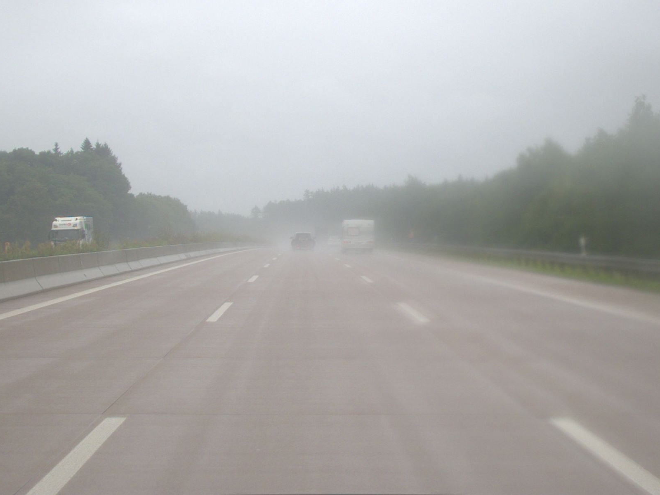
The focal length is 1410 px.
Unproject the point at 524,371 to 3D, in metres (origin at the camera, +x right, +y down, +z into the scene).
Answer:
(2.08, 1.32, 15.06)

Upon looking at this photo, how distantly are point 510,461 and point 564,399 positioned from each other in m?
3.64

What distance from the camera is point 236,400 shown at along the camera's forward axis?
12.5 metres

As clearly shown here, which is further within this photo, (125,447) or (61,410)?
(61,410)

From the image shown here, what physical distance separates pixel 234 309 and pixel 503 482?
17.8m

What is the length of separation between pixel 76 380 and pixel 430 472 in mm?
5914

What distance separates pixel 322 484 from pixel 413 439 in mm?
2027

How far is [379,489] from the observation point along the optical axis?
27.1 feet

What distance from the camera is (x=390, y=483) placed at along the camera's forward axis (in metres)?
8.38

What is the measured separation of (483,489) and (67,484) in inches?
96.9

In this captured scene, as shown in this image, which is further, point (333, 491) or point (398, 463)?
point (398, 463)

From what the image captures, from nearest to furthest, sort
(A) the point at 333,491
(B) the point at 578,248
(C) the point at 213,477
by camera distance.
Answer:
(A) the point at 333,491 < (C) the point at 213,477 < (B) the point at 578,248

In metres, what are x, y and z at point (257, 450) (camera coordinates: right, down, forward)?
(-0.50, 1.39, 9.77)

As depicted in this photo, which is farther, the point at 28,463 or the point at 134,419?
the point at 134,419

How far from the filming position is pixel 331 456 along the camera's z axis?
9.56 metres

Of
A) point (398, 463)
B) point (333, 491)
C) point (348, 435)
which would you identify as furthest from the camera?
point (348, 435)

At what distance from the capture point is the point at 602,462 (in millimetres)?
9230

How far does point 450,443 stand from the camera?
992 cm

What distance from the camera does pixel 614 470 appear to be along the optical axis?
887 centimetres

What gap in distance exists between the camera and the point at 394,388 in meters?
13.6

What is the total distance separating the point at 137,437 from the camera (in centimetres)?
1030

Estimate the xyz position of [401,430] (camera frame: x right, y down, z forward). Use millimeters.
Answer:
(548, 1376, 10743)

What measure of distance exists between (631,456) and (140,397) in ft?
15.6
